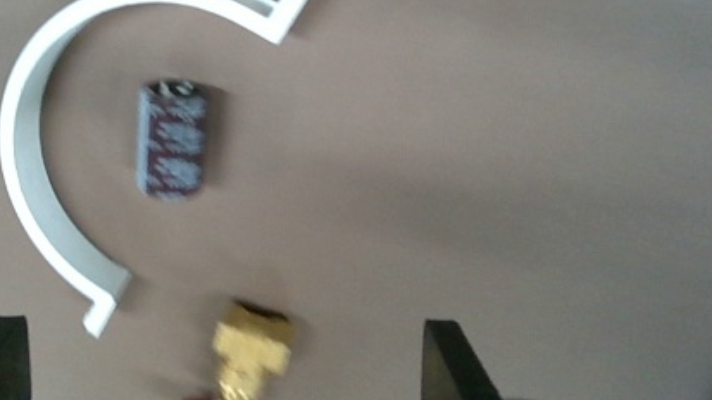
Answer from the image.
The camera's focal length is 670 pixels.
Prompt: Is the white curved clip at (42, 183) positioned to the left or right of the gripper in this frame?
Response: left

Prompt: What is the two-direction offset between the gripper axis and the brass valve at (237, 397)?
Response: Left 0.4 centimetres, down 9.0 centimetres

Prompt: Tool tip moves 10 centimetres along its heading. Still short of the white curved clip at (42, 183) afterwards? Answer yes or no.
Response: Yes

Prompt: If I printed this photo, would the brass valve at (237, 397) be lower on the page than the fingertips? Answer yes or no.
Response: Yes

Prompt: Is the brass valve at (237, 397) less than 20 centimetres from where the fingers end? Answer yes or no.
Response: Yes

